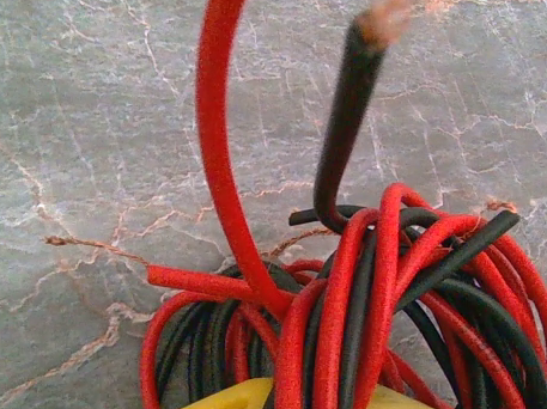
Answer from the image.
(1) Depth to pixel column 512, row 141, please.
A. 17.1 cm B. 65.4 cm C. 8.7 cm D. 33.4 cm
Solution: A
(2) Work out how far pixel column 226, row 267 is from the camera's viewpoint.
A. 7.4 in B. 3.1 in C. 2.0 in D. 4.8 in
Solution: D
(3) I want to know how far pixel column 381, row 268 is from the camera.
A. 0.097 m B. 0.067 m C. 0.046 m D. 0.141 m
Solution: B
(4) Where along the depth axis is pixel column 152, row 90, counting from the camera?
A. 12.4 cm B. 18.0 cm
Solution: A
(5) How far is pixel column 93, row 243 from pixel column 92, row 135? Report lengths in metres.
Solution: 0.026 m
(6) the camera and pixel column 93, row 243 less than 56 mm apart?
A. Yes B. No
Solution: B
